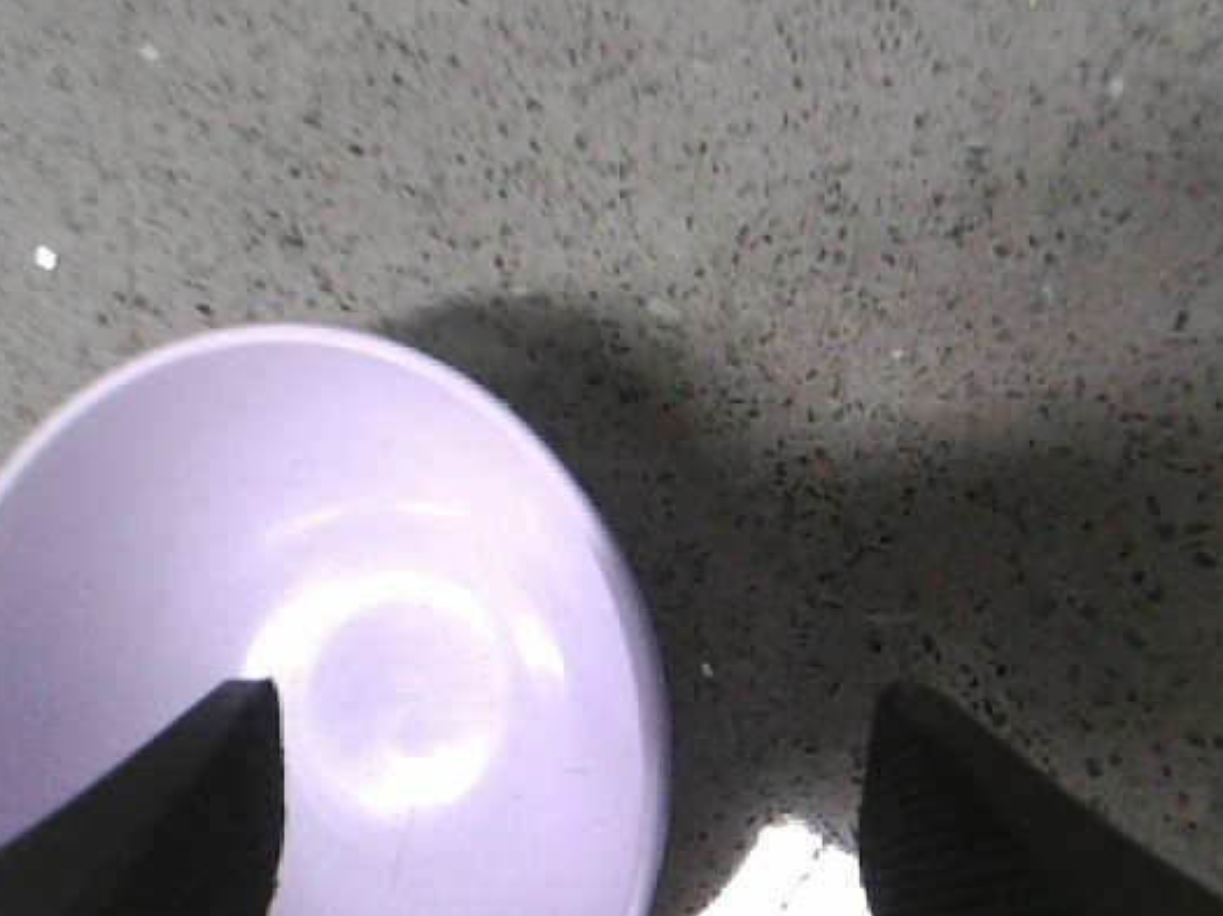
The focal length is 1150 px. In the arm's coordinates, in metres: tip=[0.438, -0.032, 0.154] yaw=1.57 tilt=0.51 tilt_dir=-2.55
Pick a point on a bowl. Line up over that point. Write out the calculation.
Bowl: at (299, 504)
Going straight down, the gripper lands at: (669, 708)
Error right in the image ≈ -0.078 m
Error up in the image ≈ 0.029 m
Image right, in the arm's axes = (cos(yaw), sin(yaw)) = (cos(1.57), sin(1.57)) = (0.001, 1.000)
Image up, in the arm's axes = (-sin(yaw), cos(yaw)) = (-1.000, 0.001)
Move = error right · image right + error up · image up = -0.078 · (0.001, 1.000) + 0.029 · (-1.000, 0.001) = (-0.029, -0.078) m
New position = tip + move = (0.438, -0.032) + (-0.029, -0.078) = (0.409, -0.110) m
Distance to move = √((-0.029)² + (-0.078)²) = 0.083 m
Lined up to begin with (within 0.02 m)? 0.083 ≥ 0.02, so no
